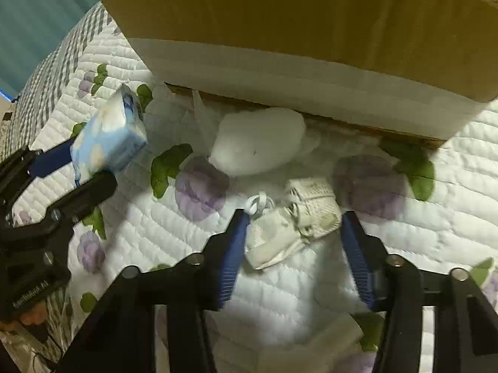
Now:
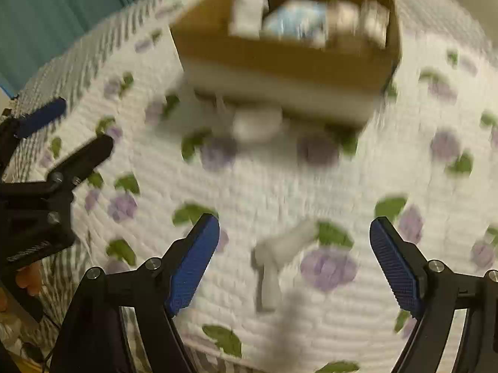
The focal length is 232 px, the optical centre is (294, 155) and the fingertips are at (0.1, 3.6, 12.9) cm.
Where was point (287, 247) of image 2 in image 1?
[306, 364]
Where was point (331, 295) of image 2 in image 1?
out of view
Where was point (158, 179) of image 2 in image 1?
[124, 221]
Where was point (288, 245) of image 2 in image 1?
[307, 362]
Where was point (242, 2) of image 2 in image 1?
out of view
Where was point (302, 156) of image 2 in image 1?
[341, 194]
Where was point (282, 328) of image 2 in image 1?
out of view
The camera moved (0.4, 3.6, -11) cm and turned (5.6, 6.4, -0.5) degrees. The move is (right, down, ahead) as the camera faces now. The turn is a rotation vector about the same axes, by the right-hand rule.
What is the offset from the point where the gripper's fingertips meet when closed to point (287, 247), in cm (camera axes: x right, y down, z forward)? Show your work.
Same point in image 1: (306, 364)
Lens distortion: too large to triangulate
Depth ≈ 17.6 cm
Right of the camera ≈ -0.5 cm
Down from the camera ≈ 7.4 cm
Offset = (right, down, depth) − fingertips = (-0.5, 7.4, 17.6) − (0.1, 3.6, 12.9) = (-0.6, 3.8, 4.7) cm
Between the fingers? no
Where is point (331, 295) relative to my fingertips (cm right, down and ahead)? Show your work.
Same point in image 1: out of view, so can't triangulate
Depth ≈ 17.1 cm
Right of the camera ≈ 3.2 cm
Down from the camera ≈ 12.1 cm
Offset = (right, down, depth) − fingertips = (3.2, 12.1, 17.1) − (0.1, 3.6, 12.9) = (3.1, 8.5, 4.2) cm
Between the fingers? no
